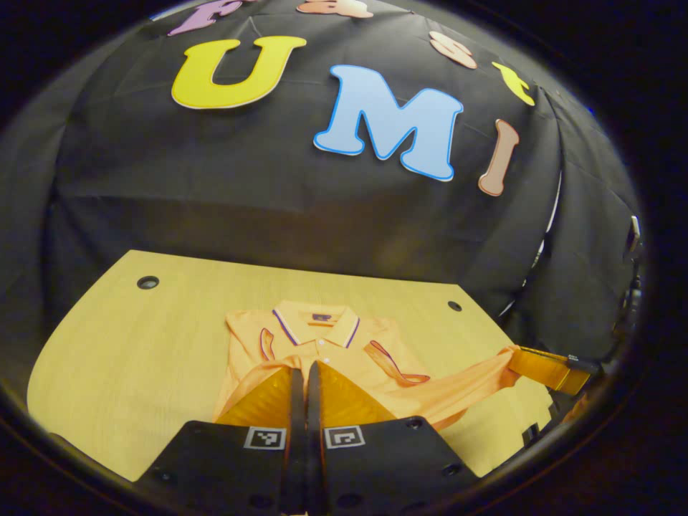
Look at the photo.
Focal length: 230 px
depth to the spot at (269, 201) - 20.7 in
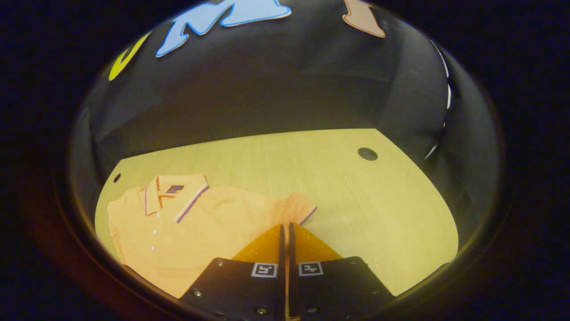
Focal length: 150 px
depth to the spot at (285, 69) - 9.9 in
